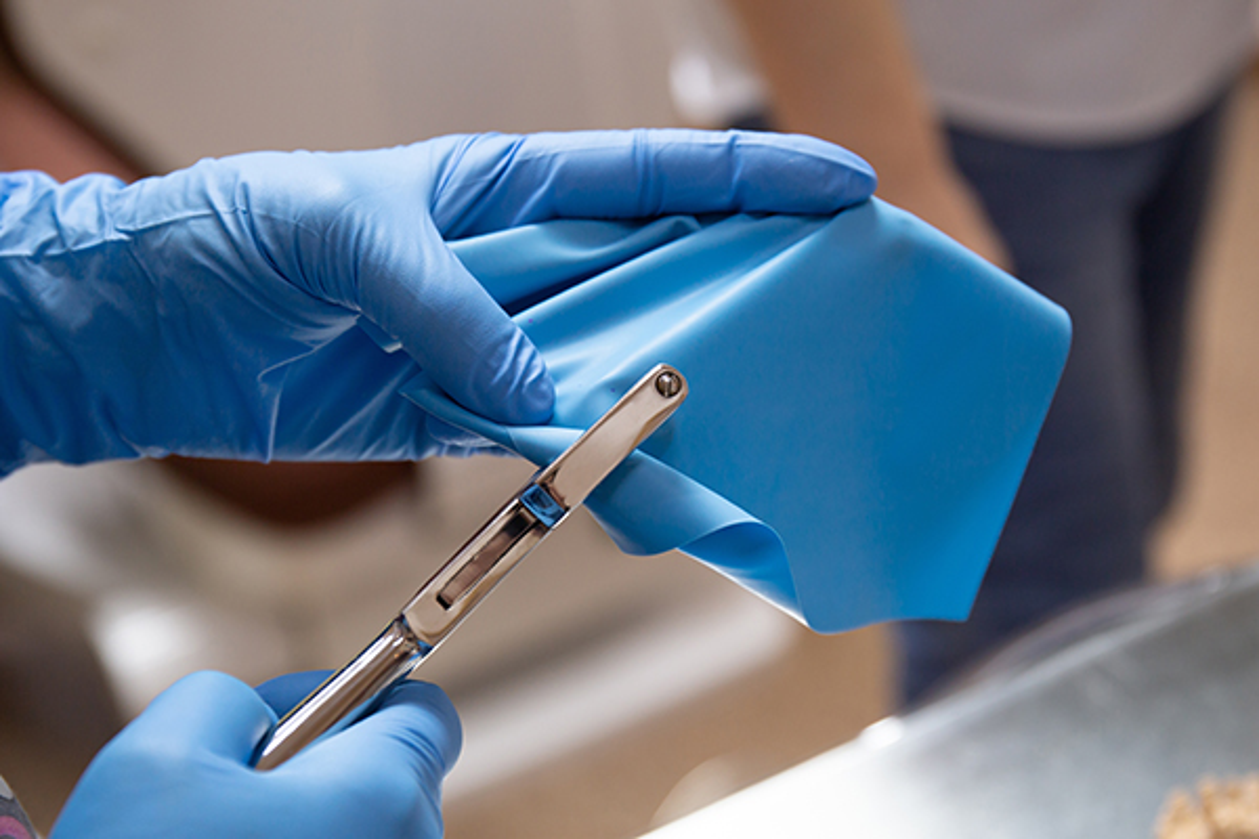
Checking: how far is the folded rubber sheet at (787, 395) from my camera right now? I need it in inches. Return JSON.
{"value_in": 8.6}
